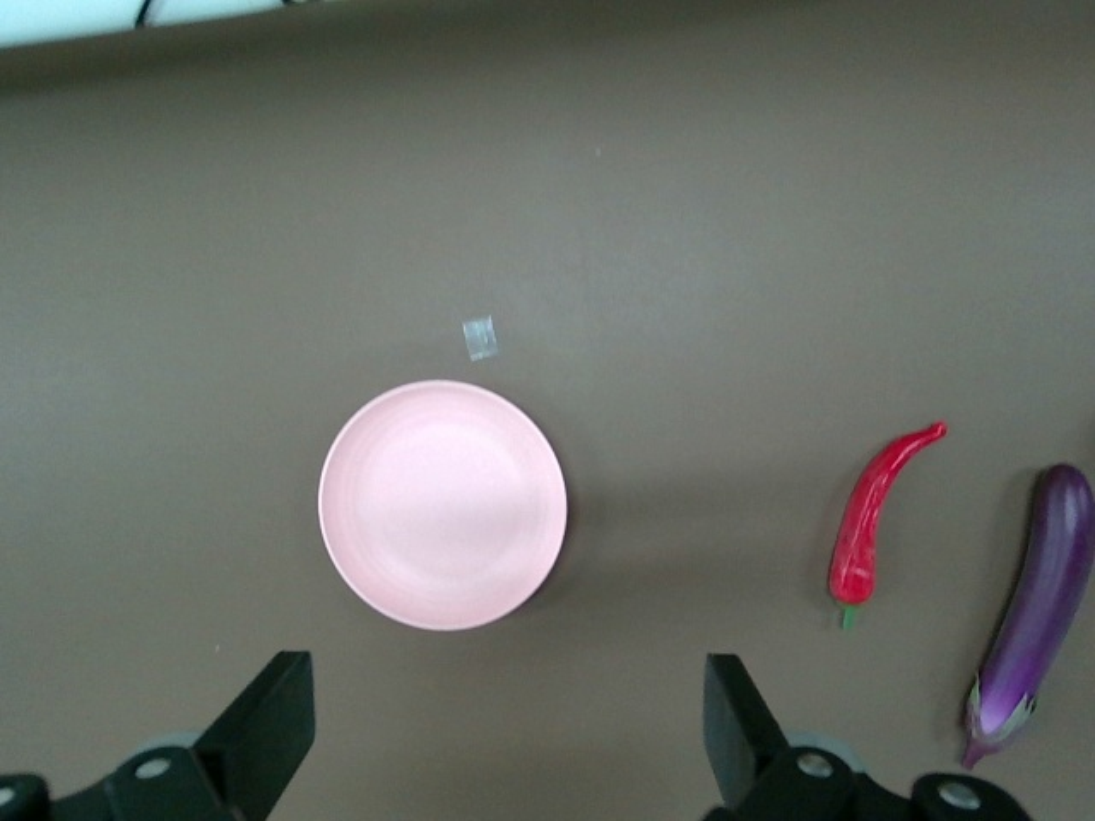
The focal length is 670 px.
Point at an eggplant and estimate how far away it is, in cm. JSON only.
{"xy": [1035, 606], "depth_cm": 49.3}
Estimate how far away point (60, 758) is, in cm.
58.3
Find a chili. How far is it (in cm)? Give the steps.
Pixel: (859, 544)
Opposite edges: (836, 597), (912, 433)
Size in the image = √((912 - 836)² + (597 - 433)²) = 181 px
Actual size ≈ 14.0 cm
Distance = focal length × actual size / size in the image = 670 × 14.0 / 181 = 51.8 cm
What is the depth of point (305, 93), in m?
0.54
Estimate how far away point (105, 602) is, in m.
0.57
